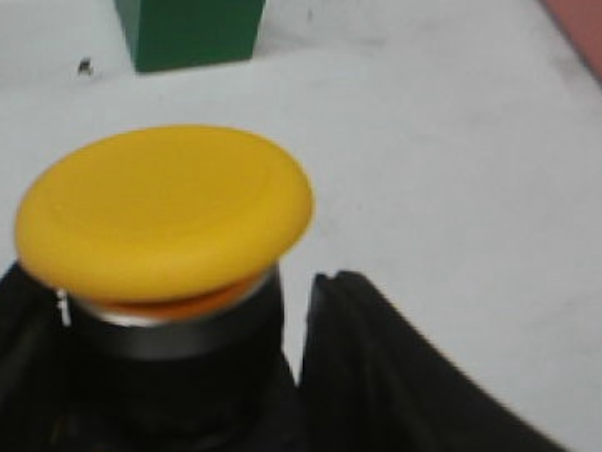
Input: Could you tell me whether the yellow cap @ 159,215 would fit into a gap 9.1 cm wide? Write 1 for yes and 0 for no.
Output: 1
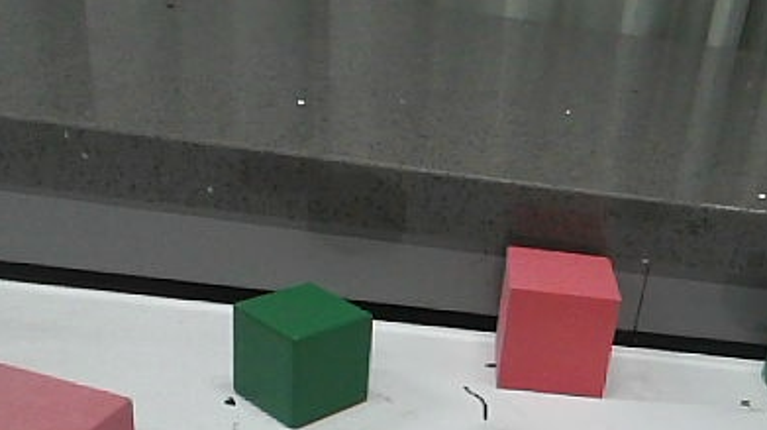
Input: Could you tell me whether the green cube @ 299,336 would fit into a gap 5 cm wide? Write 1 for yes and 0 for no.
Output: 0
